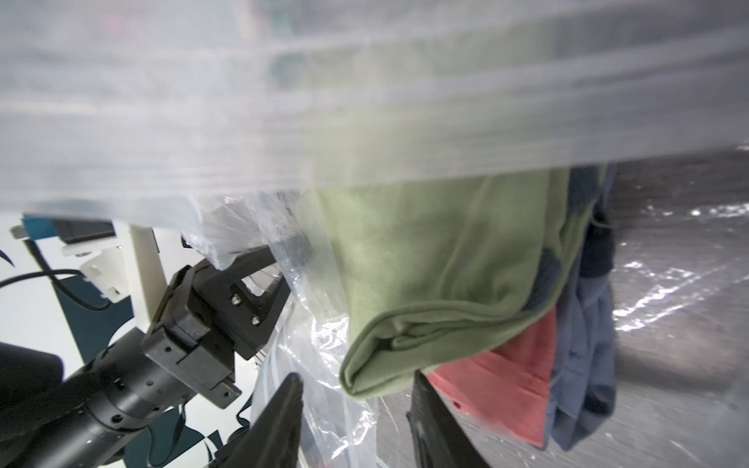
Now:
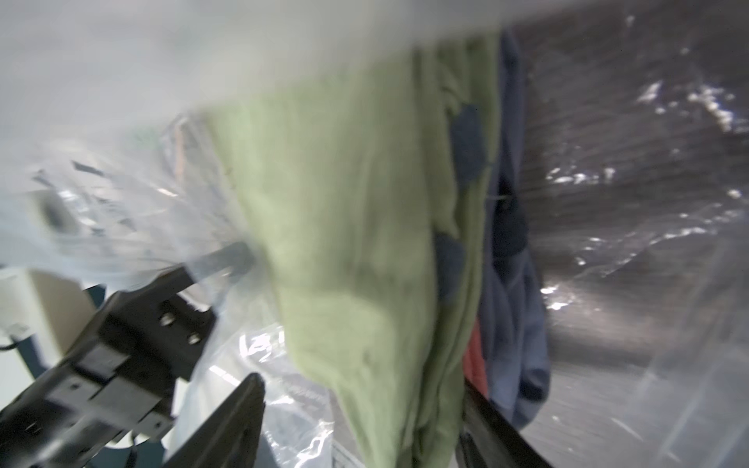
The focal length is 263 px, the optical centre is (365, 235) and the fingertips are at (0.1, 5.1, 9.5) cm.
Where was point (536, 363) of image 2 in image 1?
[603, 380]
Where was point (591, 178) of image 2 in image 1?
[684, 213]
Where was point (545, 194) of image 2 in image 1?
[633, 224]
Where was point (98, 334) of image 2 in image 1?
[187, 305]
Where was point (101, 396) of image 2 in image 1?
[185, 361]
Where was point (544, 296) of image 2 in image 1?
[615, 318]
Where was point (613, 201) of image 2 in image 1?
[702, 237]
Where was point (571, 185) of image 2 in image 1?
[661, 217]
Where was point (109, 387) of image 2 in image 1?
[192, 355]
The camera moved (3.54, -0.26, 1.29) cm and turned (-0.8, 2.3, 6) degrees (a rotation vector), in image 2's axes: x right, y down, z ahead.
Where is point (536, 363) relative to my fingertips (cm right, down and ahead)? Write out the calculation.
In image 1: (603, 380)
Lens distortion: small
With the camera's turn undone = (603, 380) rotated by (0.8, -2.3, -6) degrees = (596, 346)
Disparity in x = 596 − 536 = 60 px
Pixels from centre = 596 − 365 = 231 px
Depth = (focal length × move right − pixels from centre × move ahead) ÷ disparity = (263 × 3.54 − 231 × 1.29) ÷ 60 = (931.02 − 297.99) ÷ 60 = 633.03 ÷ 60 = 10.6 cm
Right of the camera ≈ 6.9 cm
Down from the camera ≈ 4.9 cm
Offset = (right, down, depth) − fingertips = (6.9, 4.9, 10.6) − (0.1, 5.1, 9.5) = (6.8, -0.2, 1.1) cm
Between the fingers? no
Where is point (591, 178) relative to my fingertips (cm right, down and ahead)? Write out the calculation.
In image 1: (684, 213)
Lens distortion: small
With the camera's turn undone = (684, 213) rotated by (0.8, -2.3, -6) degrees = (656, 179)
Disparity in x = 656 − 591 = 65 px
Pixels from centre = 656 − 365 = 291 px
Depth = (focal length × move right − pixels from centre × move ahead) ÷ disparity = (263 × 3.54 − 291 × 1.29) ÷ 65 = (931.02 − 375.39) ÷ 65 = 555.63 ÷ 65 = 8.5 cm
Right of the camera ≈ 7.4 cm
Down from the camera ≈ -1.7 cm
Offset = (right, down, depth) − fingertips = (7.4, -1.7, 8.5) − (0.1, 5.1, 9.5) = (7.3, -6.8, -1.0) cm
Between the fingers? no
